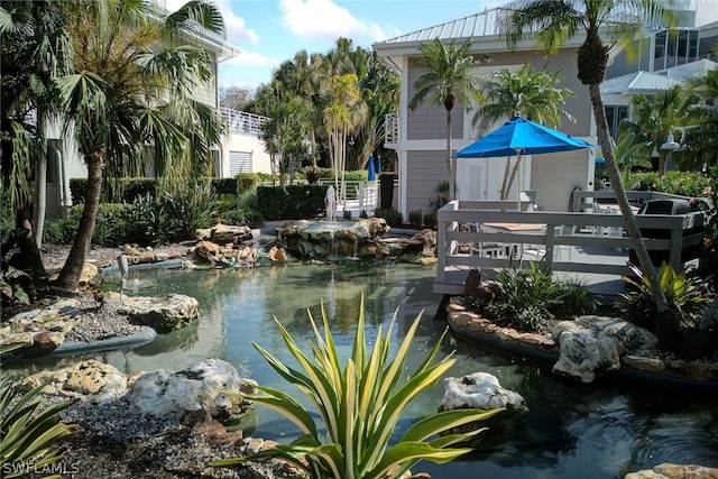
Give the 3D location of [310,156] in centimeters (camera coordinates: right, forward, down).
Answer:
(-309, 3459, -526)

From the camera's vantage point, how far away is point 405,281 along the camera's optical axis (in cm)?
1059

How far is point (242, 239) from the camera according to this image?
14.4m

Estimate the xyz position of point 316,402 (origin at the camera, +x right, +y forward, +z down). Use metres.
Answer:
(-0.24, 3.10, 0.92)

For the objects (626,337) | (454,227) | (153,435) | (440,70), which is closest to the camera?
(153,435)

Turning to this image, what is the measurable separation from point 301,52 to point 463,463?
37.8m

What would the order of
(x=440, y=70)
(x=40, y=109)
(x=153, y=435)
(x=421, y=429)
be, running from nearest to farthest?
1. (x=421, y=429)
2. (x=153, y=435)
3. (x=40, y=109)
4. (x=440, y=70)

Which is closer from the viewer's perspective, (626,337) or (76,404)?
(76,404)

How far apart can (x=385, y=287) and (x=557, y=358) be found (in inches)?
172

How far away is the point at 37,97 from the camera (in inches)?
275

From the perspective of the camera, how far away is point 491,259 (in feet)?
25.5

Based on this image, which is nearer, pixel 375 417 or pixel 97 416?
pixel 375 417

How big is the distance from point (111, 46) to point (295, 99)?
53.3 ft

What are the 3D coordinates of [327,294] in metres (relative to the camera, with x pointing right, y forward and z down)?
(-0.56, 9.57, 0.96)

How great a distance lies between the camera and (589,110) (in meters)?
15.5

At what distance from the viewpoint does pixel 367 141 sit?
37188 mm

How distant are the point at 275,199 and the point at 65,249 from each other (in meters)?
8.00

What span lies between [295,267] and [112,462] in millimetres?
8680

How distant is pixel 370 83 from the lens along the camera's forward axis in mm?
38219

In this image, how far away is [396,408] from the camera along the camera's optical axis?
303cm

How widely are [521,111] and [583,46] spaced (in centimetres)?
727

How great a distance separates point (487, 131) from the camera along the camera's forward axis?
15633 millimetres
